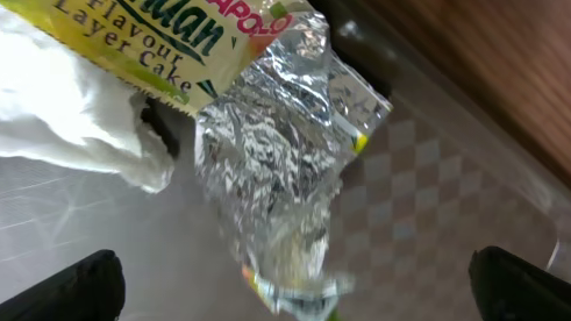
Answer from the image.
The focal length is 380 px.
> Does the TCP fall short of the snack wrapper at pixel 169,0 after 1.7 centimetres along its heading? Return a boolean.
true
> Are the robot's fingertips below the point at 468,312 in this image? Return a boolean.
false
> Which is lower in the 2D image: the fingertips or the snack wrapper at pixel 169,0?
the fingertips
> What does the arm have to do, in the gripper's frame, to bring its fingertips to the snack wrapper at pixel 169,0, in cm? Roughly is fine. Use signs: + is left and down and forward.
[+3, -6, +3]
